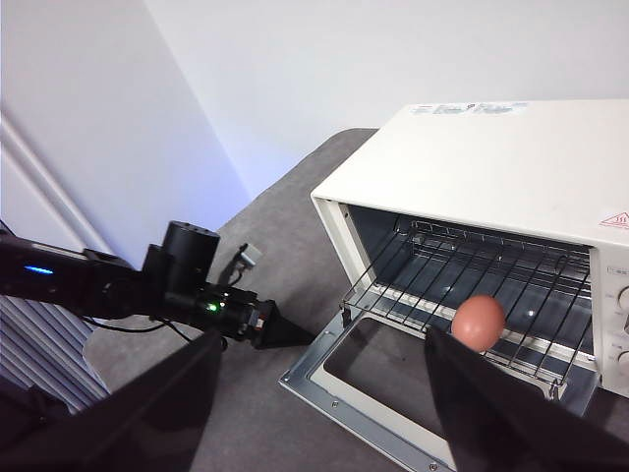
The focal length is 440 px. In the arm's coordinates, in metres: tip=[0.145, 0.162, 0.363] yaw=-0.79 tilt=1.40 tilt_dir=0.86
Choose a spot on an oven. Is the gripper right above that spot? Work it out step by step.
Oven: at (511, 157)
Spot straight below the gripper: below the picture
Gap right in the picture: about 0.135 m
Gap up in the picture: about 0.298 m
Picture right, in the arm's axes = (cos(yaw), sin(yaw)) = (cos(-0.79), sin(-0.79)) = (0.704, -0.710)
Picture up, in the arm's axes = (-sin(yaw), cos(yaw)) = (0.710, 0.704)
Move = gap right * picture right + gap up * picture up = 0.135 * (0.704, -0.710) + 0.298 * (0.710, 0.704) = (0.307, 0.114) m
New position = tip + move = (0.145, 0.162) + (0.307, 0.114) = (0.452, 0.276) m
Distance to move = sqrt(0.307^2 + 0.114^2) = 0.327 m
Lined up (within 0.02 m)? 0.327 >= 0.02, so no
